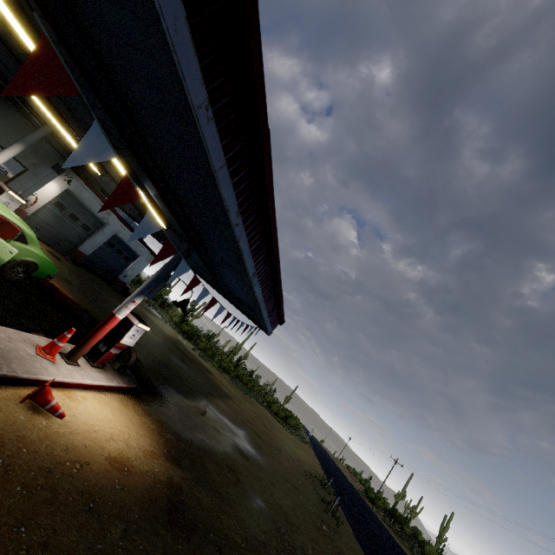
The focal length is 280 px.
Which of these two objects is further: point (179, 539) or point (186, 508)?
point (186, 508)

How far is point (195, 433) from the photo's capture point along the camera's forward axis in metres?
9.23

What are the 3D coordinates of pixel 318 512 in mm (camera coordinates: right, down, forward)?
(1838, 10467, 12383)

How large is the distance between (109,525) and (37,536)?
966mm

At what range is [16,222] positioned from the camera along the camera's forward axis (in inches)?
303

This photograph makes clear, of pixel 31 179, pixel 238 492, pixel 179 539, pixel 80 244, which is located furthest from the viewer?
pixel 80 244

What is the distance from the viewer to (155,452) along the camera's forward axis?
613 centimetres

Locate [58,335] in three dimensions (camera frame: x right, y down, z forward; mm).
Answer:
(-5992, 1578, 7594)

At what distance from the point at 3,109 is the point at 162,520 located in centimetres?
1550

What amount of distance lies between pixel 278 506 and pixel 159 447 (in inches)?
207

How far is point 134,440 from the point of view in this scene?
5.93 meters

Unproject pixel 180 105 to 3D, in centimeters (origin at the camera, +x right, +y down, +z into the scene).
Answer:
(-81, -144, 232)

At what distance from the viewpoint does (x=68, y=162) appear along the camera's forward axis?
2051 millimetres

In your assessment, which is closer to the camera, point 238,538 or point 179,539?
point 179,539

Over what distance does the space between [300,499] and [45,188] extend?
1969 centimetres

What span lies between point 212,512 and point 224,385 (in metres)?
22.5

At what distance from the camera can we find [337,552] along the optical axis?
957cm

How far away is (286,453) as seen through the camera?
2050cm

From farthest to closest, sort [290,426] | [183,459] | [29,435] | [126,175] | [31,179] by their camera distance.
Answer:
1. [290,426]
2. [31,179]
3. [183,459]
4. [29,435]
5. [126,175]

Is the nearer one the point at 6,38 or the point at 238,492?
the point at 6,38

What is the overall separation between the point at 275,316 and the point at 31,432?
247 inches

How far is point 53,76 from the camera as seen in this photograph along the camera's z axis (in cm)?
171

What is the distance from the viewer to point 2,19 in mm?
4898
